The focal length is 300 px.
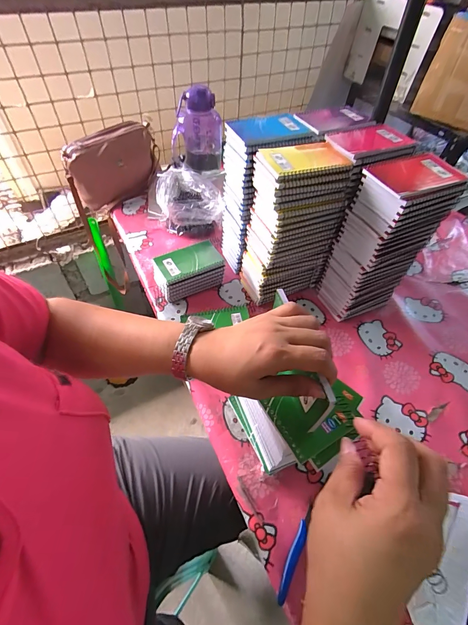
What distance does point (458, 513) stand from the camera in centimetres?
36.2

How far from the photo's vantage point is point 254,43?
90.0cm

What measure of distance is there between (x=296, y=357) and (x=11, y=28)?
2.986 feet

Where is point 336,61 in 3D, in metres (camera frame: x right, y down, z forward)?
(0.348, -0.848, 1.041)

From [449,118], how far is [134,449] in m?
1.15

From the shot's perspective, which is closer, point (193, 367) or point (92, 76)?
point (193, 367)

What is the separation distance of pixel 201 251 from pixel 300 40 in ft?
2.76

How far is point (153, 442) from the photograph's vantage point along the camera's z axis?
49.7 centimetres

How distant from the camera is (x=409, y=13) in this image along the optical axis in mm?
639

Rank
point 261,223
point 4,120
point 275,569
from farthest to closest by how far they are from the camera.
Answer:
point 4,120 > point 261,223 > point 275,569

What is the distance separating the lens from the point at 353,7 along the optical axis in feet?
3.10

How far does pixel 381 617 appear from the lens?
6.36 inches

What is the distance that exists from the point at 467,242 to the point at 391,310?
360 millimetres

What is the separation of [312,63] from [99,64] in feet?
2.29

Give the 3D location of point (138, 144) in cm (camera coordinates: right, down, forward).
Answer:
(-26.0, -45.6, 83.0)

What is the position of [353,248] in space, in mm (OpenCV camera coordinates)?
(211, -112, 538)

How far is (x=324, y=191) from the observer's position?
0.49 meters

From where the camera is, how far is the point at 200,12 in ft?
2.58

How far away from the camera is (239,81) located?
3.202ft

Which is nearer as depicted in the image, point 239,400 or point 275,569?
point 275,569

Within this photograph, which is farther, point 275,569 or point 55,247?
point 55,247

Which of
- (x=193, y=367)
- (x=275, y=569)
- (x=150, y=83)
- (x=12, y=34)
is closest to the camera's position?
(x=193, y=367)

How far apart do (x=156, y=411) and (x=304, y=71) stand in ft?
4.44
